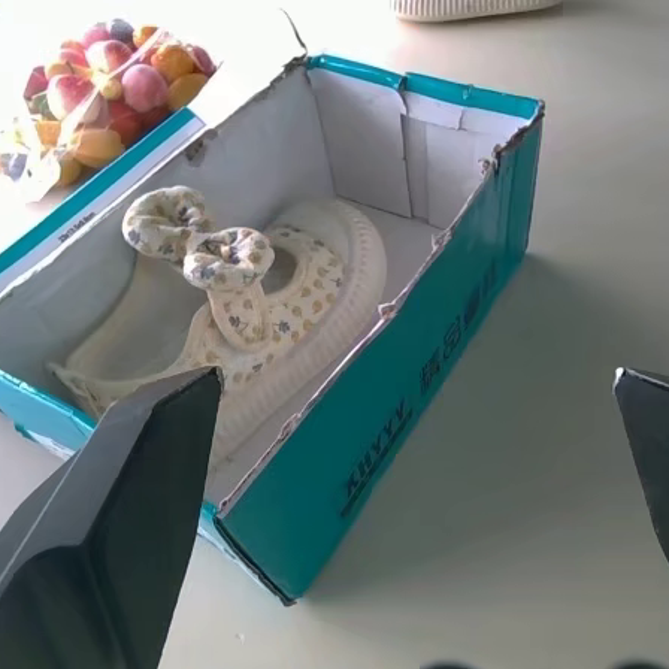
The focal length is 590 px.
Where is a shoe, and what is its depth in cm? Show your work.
Pixel: (293, 290)
Edges: (134, 267), (328, 363)
Span in pixels = √((328 − 134)² + (363 − 267)²) = 216 px
Real span ≈ 9.5 cm
Depth = focal length × real span ÷ span in pixels = 590 × 9.5 ÷ 216 = 25.9 cm
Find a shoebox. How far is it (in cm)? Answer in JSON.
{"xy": [433, 156], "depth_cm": 29.5}
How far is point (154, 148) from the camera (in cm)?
38.4
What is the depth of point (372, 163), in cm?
32.2
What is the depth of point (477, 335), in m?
0.29
